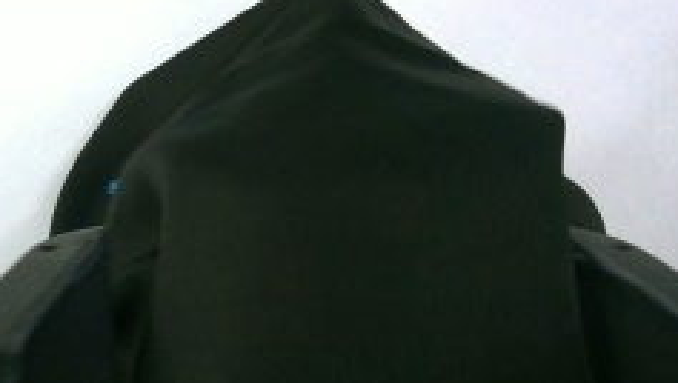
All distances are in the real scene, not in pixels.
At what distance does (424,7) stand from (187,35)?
0.104 metres

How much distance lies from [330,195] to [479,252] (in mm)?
21

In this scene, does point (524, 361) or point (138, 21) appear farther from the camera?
point (138, 21)

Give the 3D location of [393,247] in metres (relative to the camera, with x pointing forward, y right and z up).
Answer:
(0.084, 0.007, -0.008)

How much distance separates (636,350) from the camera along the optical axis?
82mm

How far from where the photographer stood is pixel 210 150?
95 mm

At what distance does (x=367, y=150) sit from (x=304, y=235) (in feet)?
0.054

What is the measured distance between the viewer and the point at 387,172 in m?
0.089

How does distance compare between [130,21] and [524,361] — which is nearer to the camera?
[524,361]

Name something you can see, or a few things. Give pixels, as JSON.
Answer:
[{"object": "dark fabric", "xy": [341, 307]}]

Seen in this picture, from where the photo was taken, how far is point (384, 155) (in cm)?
9.0

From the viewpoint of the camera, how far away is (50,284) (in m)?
0.078

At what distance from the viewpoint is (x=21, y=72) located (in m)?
0.239

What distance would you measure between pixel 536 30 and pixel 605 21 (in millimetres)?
32

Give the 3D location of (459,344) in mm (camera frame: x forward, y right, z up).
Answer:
(80, 15, -19)

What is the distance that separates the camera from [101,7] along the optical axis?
0.852ft

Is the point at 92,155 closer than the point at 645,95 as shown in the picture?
Yes

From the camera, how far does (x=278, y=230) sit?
0.274 feet
